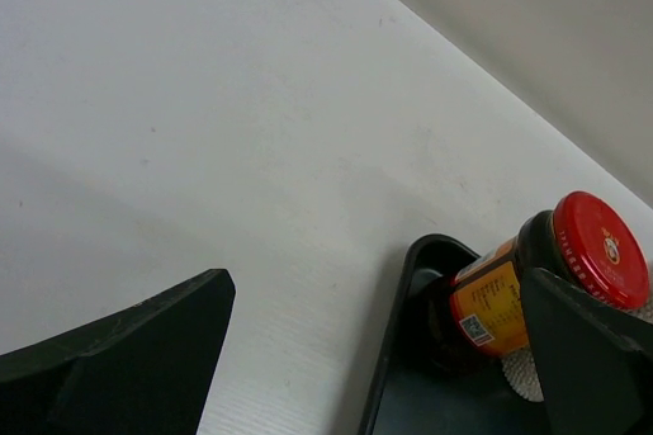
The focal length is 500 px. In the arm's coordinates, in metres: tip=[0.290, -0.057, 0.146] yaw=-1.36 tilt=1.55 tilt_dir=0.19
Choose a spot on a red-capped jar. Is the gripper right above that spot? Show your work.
Red-capped jar: pixel (471, 313)
Going straight down, the gripper lands at: (216, 399)
Error right in the image ≈ 0.115 m
Error up in the image ≈ 0.055 m
Image right, in the arm's axes = (cos(yaw), sin(yaw)) = (cos(-1.36), sin(-1.36)) = (0.209, -0.978)
Image up, in the arm's axes = (-sin(yaw), cos(yaw)) = (0.978, 0.209)
Move = error right * image right + error up * image up = 0.115 * (0.209, -0.978) + 0.055 * (0.978, 0.209) = (0.078, -0.101) m
Target = tip + move = (0.290, -0.057) + (0.078, -0.101) = (0.368, -0.158) m
Length of the move = sqrt(0.078^2 + (-0.101)^2) = 0.128 m
Lined up (within 0.02 m)? 0.128 >= 0.02, so no
